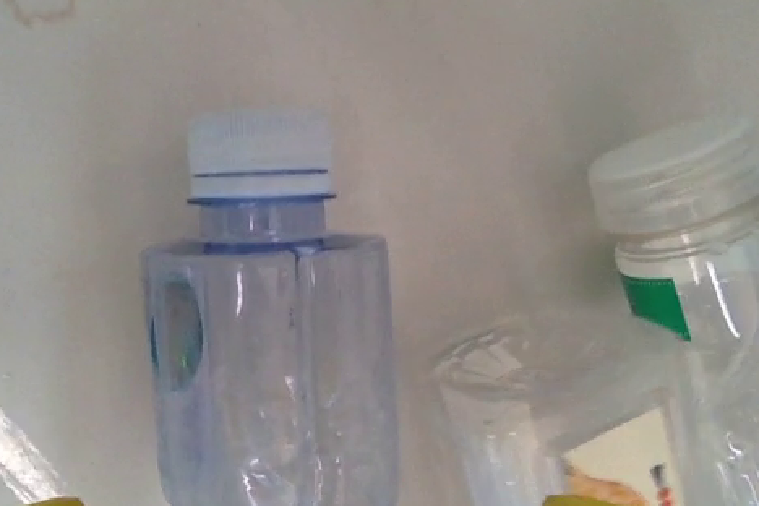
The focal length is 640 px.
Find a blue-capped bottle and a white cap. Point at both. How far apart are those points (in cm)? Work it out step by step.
Blue-capped bottle: at (266, 305), depth ≈ 12.1 cm
White cap: at (688, 172), depth ≈ 14.9 cm
Offset across the image ≈ 10.3 cm
Depth offset = 14.9 − 12.1 = 2.8 cm
Total distance = √(offset across the image² + depth offset²) = √(10.3² + 2.8²) = 10.7 cm
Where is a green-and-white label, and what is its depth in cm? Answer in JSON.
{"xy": [652, 297], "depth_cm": 15.6}
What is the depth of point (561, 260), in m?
0.193
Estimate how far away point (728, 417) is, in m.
0.154
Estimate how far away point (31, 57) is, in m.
0.152
